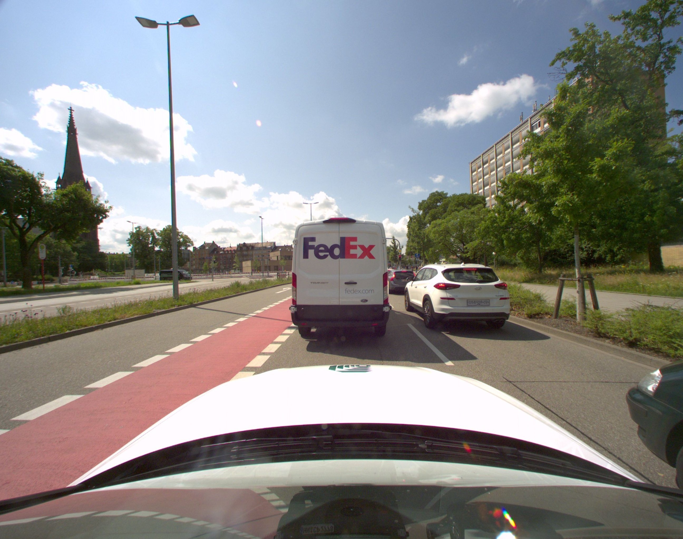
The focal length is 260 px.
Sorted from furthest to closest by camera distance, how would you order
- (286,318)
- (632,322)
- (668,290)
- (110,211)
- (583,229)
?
(110,211) → (583,229) → (668,290) → (286,318) → (632,322)

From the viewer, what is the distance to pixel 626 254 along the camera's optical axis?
22.5m

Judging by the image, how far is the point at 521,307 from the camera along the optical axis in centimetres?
762

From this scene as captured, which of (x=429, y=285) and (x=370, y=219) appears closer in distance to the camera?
(x=370, y=219)

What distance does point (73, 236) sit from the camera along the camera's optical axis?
24.5m

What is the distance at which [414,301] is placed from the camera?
8.00m

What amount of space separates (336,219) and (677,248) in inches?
1154

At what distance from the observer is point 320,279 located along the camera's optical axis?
5057 mm

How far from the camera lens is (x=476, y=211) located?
102ft

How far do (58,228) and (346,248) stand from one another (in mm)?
31741

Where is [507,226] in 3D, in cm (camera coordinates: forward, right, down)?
(1754, 1109, -281)

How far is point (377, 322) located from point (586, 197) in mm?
5453

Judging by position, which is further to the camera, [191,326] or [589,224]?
[589,224]

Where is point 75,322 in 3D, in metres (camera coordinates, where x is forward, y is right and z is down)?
(6.63, -7.02, 1.41)

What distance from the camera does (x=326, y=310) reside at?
498 centimetres

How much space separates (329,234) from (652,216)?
1702 centimetres

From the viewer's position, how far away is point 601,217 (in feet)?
46.5

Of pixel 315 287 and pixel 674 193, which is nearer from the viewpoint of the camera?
pixel 315 287

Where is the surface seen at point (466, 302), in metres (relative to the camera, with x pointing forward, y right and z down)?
(5.84, 2.75, 0.78)

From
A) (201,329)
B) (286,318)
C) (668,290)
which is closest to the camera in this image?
(201,329)

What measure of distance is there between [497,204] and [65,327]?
22.6 metres

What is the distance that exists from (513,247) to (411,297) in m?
11.8

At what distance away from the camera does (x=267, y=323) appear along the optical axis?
7.24 m
